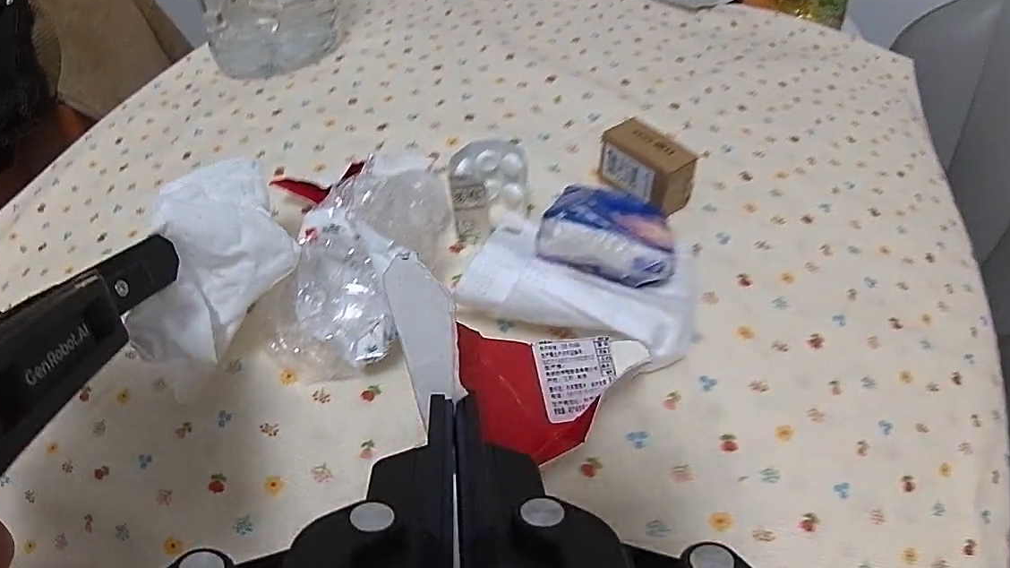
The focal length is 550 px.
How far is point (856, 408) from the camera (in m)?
0.181
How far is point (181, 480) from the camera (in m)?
0.188
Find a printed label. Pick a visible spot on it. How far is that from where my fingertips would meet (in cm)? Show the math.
Where the fingertips would meet: at (449, 416), depth ≈ 12.9 cm
Printed label: at (577, 368), depth ≈ 16.4 cm
Forward = object depth - fingertip depth = 16.4 - 12.9 = 3.5 cm
Right of the fingertips ≈ 4.0 cm
Down from the fingertips ≈ -0.5 cm
Straight-line distance = √(forward² + right² + down²) = √(3.5² + 4.0² + (-0.5)²) = 5.3 cm
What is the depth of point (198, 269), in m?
0.195
